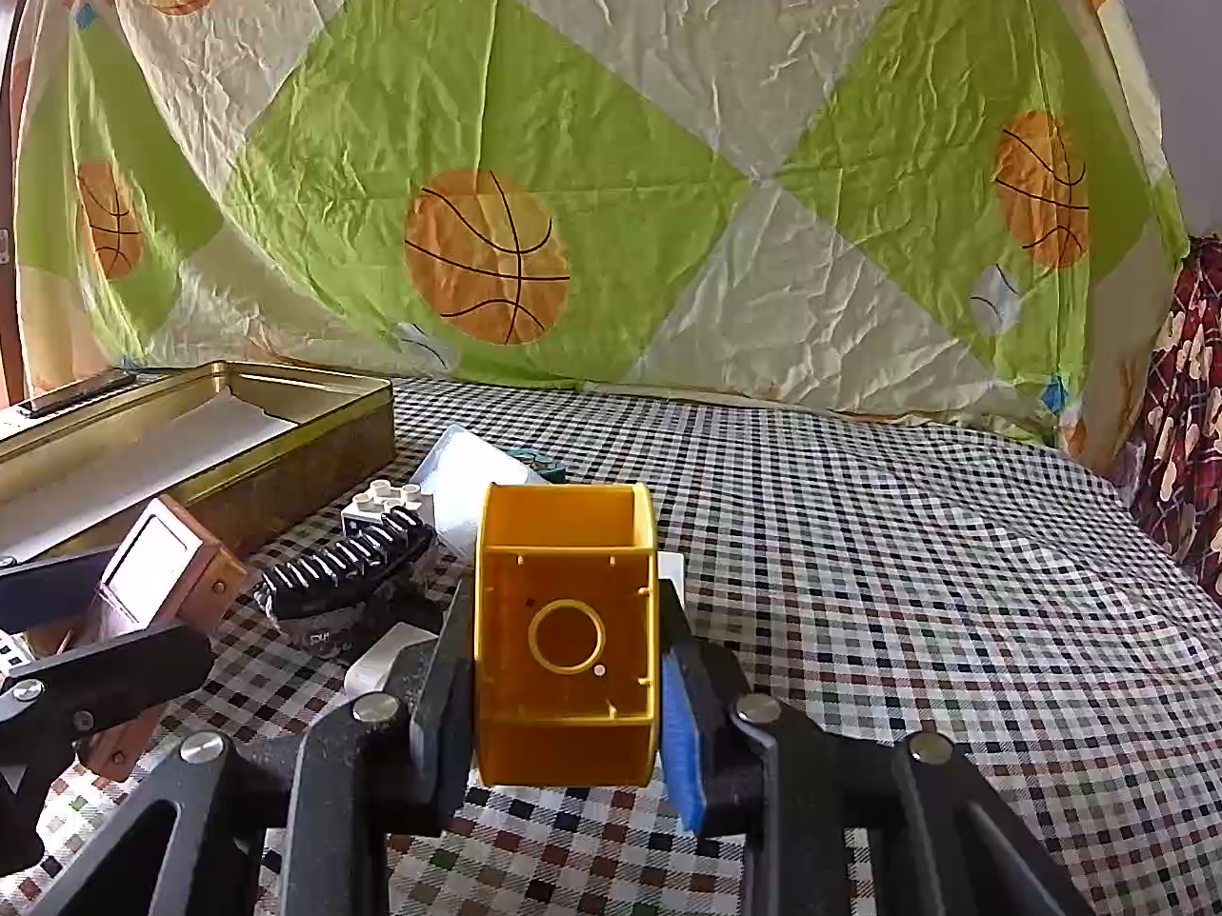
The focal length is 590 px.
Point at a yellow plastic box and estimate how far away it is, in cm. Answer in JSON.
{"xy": [567, 616], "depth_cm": 9.9}
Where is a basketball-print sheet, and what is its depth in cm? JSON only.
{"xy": [752, 92], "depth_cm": 41.5}
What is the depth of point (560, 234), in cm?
48.1
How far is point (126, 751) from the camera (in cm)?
10.0
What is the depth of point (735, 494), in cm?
35.6
